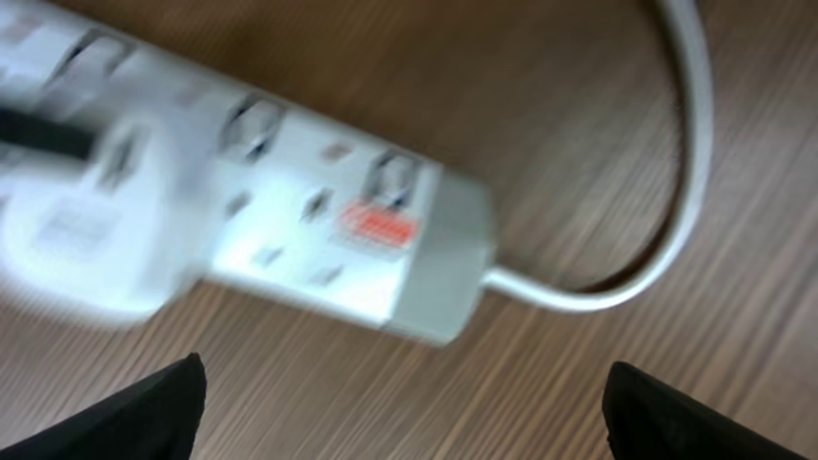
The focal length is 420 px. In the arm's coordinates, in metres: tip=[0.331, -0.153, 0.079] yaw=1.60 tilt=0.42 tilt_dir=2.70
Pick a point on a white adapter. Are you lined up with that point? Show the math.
White adapter: pixel (231, 191)
Spot straight below the gripper: (372, 312)
Error right in the image: about -0.048 m
Error up in the image: about 0.043 m
Image right, in the arm's axes = (cos(yaw), sin(yaw)) = (cos(1.60), sin(1.60)) = (-0.029, 1.000)
Image up, in the arm's axes = (-sin(yaw), cos(yaw)) = (-1.000, -0.029)
Move = error right * image right + error up * image up = -0.048 * (-0.029, 1.000) + 0.043 * (-1.000, -0.029) = (-0.042, -0.049) m
New position = tip + move = (0.331, -0.153) + (-0.042, -0.049) = (0.289, -0.202) m
Distance to move = sqrt((-0.042)^2 + (-0.049)^2) = 0.065 m
Lined up (within 0.02 m)? 0.065 >= 0.02, so no
